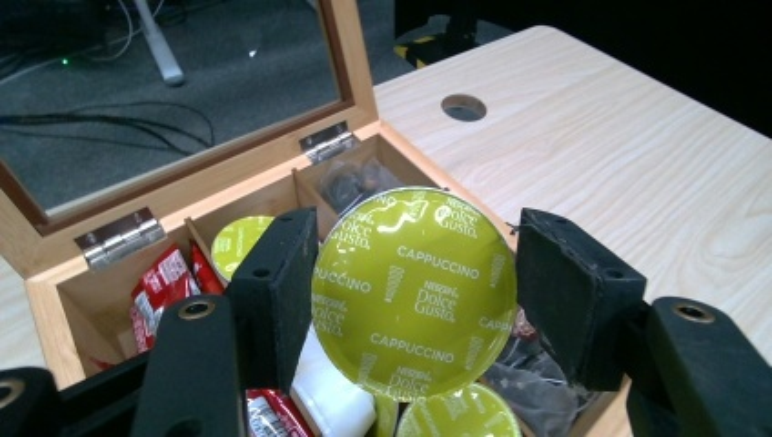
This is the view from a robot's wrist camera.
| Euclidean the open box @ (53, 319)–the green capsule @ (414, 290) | 19.6 cm |
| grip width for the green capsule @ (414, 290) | 4.6 cm |
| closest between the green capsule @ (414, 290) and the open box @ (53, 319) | the green capsule |
